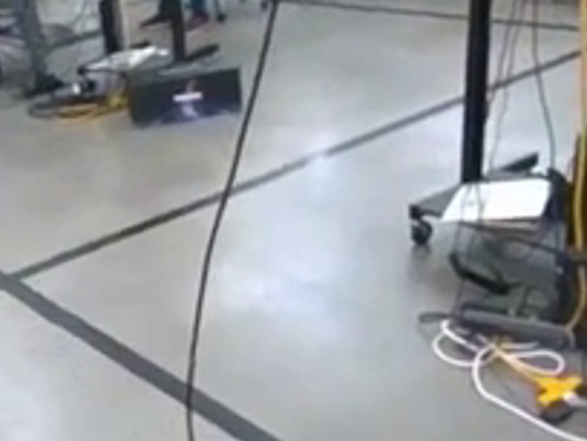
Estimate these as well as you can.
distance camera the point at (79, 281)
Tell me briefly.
I'd estimate 3.10 m.
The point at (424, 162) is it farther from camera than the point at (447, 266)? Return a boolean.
true
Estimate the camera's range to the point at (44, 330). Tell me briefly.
Somewhere near 2.80 m.
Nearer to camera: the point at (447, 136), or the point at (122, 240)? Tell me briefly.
That's the point at (122, 240).
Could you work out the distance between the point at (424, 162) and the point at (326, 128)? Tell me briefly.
Around 0.60 m.
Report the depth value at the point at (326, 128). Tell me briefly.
Approximately 4.32 m.
